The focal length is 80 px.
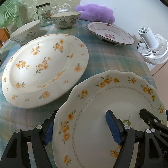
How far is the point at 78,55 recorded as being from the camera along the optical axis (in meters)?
0.14

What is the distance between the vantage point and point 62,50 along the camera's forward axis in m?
0.17

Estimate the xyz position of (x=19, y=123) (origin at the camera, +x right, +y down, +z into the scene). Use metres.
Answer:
(-0.125, 0.073, 0.099)

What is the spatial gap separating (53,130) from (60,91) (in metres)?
0.05

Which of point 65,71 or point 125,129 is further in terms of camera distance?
point 65,71

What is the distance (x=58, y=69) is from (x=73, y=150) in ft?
0.47

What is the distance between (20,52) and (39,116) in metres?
0.17

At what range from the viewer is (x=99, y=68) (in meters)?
0.17

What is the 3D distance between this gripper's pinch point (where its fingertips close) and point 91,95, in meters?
0.03

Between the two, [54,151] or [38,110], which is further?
[38,110]

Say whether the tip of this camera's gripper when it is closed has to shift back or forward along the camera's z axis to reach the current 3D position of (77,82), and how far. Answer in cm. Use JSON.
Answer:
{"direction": "forward", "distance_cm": 2.0}

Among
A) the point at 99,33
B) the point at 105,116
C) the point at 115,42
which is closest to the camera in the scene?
the point at 105,116

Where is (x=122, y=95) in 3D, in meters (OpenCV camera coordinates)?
(0.068, 0.018, 0.129)

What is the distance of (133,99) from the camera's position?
0.13 metres

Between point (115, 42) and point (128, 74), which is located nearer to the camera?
point (128, 74)

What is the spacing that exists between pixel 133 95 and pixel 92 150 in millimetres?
118

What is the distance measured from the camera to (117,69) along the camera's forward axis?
173 mm

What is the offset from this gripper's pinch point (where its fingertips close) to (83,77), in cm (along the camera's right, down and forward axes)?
(0.2, -5.7, 2.6)

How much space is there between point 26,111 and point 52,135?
85 mm

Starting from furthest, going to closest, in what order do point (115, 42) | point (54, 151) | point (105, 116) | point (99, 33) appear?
point (99, 33) → point (115, 42) → point (105, 116) → point (54, 151)

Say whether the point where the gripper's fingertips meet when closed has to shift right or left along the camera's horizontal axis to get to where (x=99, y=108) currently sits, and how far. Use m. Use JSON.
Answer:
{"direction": "right", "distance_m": 0.026}

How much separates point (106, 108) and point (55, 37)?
0.21 metres

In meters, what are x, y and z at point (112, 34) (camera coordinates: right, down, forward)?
(0.110, -0.195, 0.255)

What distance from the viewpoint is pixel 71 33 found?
245 mm

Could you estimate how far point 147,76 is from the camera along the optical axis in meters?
0.18

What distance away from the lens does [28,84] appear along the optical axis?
13.0cm

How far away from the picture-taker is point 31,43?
0.546ft
